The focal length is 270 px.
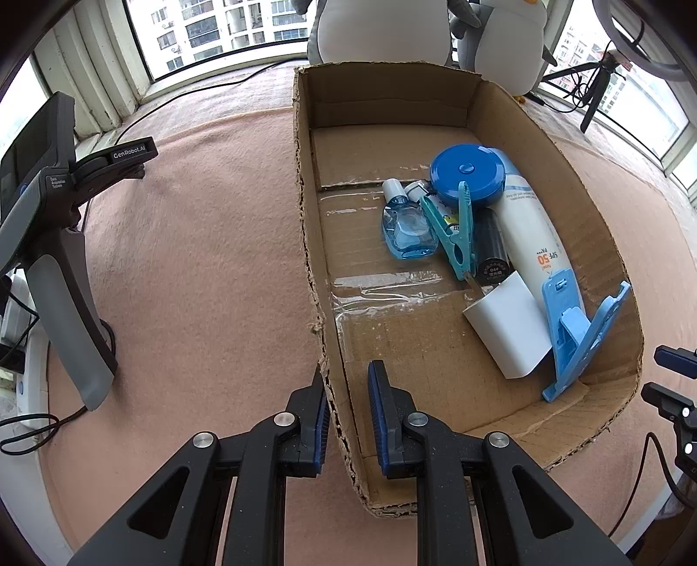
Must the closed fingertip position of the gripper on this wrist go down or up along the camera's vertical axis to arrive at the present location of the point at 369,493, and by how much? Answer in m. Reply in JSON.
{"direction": "down", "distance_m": 0.031}

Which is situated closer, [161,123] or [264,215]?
[264,215]

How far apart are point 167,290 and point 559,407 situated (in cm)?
25.5

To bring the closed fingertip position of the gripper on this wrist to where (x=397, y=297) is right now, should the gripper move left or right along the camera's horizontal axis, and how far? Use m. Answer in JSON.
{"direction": "right", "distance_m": 0.026}

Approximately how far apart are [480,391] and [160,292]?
208 mm

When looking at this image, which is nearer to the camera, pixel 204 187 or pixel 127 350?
pixel 127 350

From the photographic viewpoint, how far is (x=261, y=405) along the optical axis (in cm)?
13.0

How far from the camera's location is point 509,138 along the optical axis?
6.47 inches

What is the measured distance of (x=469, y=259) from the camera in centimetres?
13.7

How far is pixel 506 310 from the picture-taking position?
11.8 cm

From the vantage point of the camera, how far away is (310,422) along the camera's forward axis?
79mm

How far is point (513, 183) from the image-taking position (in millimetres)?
142

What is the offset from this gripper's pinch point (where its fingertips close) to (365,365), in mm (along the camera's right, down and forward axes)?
(8, -1, 2)

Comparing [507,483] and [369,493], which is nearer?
[507,483]

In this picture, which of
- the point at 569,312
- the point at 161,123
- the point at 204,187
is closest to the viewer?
the point at 569,312

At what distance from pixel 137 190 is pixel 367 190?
0.723ft

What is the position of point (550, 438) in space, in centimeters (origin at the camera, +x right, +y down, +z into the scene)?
(9.4, 6.6, 8.6)

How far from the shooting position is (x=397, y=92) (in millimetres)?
175

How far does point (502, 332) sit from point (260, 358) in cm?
12.7

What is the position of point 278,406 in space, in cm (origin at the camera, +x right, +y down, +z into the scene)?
(-3.8, 5.8, 13.0)

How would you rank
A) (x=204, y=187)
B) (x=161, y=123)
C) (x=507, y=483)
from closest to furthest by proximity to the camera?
(x=507, y=483)
(x=204, y=187)
(x=161, y=123)

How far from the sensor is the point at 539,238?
13.0 cm

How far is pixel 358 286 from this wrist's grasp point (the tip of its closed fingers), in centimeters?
4.5

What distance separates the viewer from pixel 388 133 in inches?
7.78

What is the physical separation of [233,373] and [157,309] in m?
0.07

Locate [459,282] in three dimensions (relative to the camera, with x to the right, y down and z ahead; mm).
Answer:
(64, -9, 149)

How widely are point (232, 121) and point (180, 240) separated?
14.8cm
